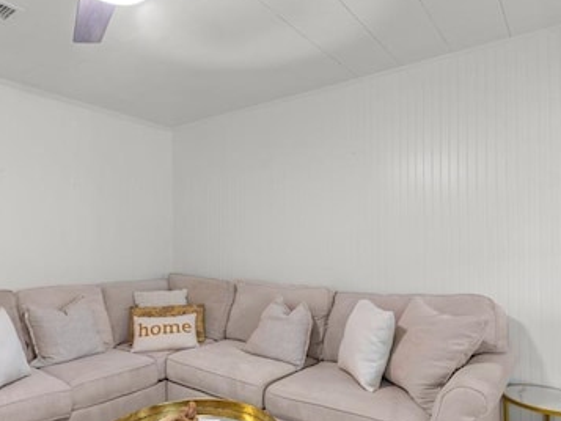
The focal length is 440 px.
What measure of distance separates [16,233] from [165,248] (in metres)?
1.55

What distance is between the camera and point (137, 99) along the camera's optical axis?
12.3 feet

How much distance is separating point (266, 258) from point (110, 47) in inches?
80.8

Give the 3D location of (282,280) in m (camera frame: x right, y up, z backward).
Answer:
(0.00, -0.61, -3.79)

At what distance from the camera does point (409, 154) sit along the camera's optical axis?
10.6ft

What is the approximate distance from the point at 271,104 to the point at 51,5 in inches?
79.7

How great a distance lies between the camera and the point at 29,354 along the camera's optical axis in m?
2.85

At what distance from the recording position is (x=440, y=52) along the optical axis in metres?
3.05

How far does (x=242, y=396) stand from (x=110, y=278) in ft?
6.43

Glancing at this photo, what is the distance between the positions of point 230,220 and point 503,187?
2.26 meters

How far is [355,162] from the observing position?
3453 millimetres

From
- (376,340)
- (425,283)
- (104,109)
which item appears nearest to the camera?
(376,340)

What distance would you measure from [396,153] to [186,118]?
2126mm

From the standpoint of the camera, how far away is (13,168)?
3276mm

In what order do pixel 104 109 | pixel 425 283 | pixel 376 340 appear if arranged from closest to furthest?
pixel 376 340 → pixel 425 283 → pixel 104 109

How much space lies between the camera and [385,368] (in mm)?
2575

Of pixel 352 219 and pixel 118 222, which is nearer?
pixel 352 219

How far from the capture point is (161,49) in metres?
2.82

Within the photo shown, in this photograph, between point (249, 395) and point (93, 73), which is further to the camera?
point (93, 73)

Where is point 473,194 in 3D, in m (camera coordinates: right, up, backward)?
(1.22, 0.10, -2.97)

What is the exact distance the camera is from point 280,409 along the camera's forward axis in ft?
8.03

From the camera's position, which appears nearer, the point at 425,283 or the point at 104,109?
the point at 425,283

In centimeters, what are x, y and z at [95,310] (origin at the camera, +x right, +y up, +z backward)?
(-145, -78, -330)
